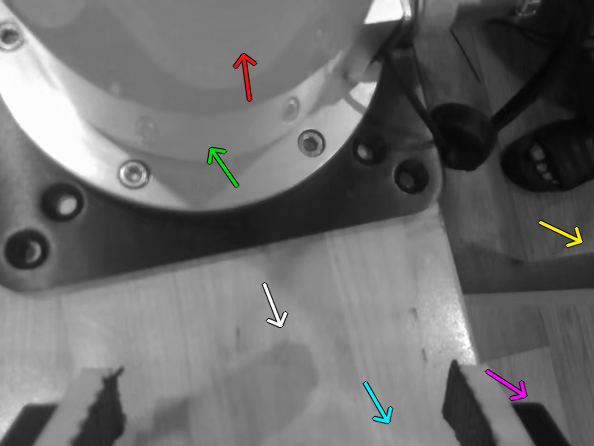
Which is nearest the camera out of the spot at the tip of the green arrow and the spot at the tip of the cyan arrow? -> spot at the tip of the green arrow
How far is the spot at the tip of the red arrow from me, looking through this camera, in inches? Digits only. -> 3.1
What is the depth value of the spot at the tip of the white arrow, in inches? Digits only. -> 7.3
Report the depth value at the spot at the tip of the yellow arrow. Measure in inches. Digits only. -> 42.9
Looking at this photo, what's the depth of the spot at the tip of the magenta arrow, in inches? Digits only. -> 39.7
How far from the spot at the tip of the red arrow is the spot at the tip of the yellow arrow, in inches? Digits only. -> 45.2
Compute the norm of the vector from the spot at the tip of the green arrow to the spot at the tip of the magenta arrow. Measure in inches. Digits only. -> 40.6
